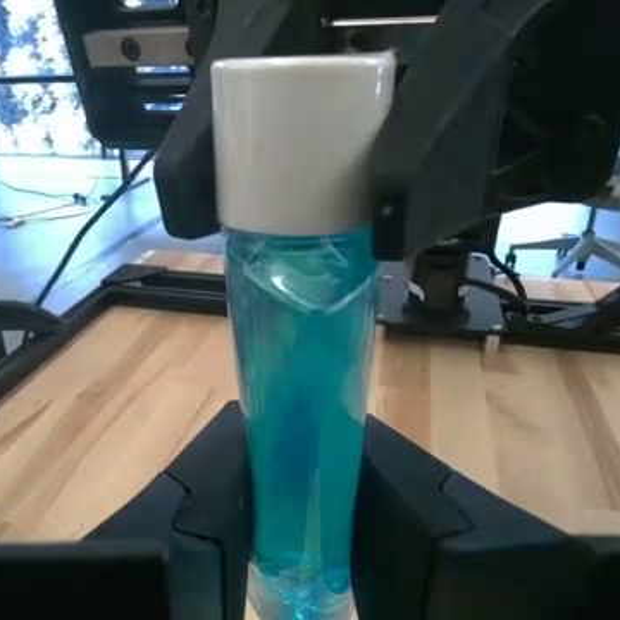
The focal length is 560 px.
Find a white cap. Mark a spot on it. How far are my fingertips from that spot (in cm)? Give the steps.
Where the fingertips would meet: pixel (292, 412), depth ≈ 11.0 cm
White cap: pixel (300, 104), depth ≈ 5.9 cm
Ahead = object depth - fingertip depth = 5.9 - 11.0 = -5.1 cm
Right of the fingertips ≈ -0.4 cm
Down from the fingertips ≈ -4.1 cm
Distance = √(ahead² + right² + down²) = √((-5.1)² + (-0.4)² + (-4.1)²) = 6.6 cm
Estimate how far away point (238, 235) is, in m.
0.068
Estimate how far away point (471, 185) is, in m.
0.079
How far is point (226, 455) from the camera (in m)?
0.080
